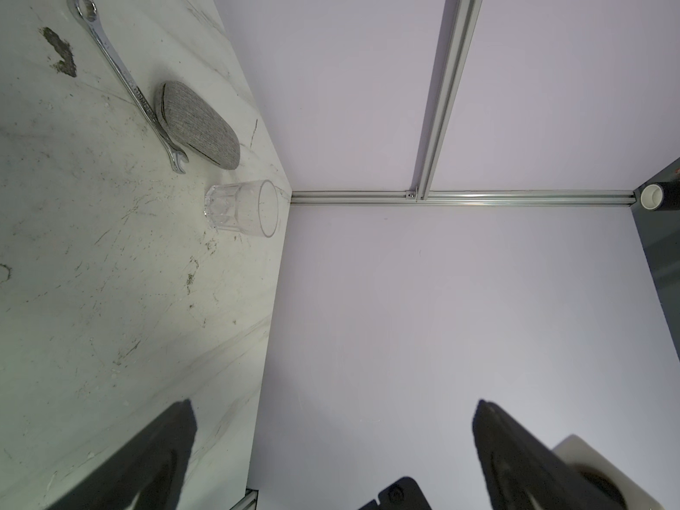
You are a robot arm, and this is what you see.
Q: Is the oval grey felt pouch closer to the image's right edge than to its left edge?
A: no
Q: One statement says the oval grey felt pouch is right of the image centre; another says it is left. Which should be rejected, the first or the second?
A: the first
